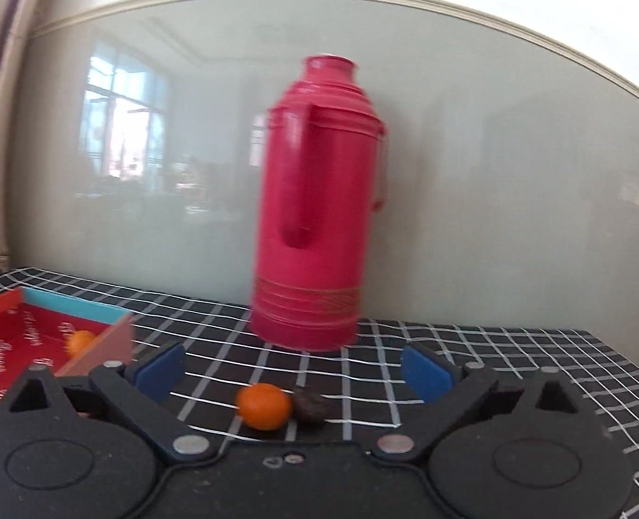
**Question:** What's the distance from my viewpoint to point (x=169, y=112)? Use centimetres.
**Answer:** Its depth is about 50.9 cm.

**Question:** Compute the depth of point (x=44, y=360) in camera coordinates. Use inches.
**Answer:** The camera is 10.6 in from point (x=44, y=360).

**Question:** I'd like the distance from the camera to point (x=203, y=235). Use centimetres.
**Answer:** 54.4 cm from the camera.

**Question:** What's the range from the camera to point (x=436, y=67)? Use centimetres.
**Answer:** It's about 48.5 cm away.

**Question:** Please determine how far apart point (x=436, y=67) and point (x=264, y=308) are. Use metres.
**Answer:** Straight line: 0.465 m.

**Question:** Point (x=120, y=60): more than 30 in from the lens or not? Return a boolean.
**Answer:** False

